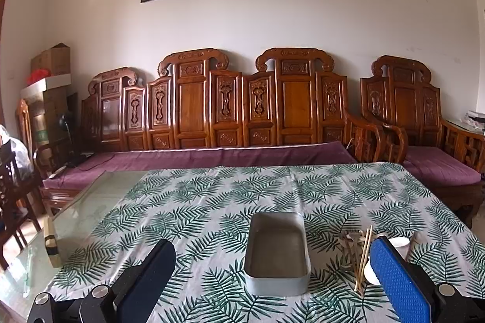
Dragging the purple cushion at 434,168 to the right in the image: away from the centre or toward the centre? Away from the centre
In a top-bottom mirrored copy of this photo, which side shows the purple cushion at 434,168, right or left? Right
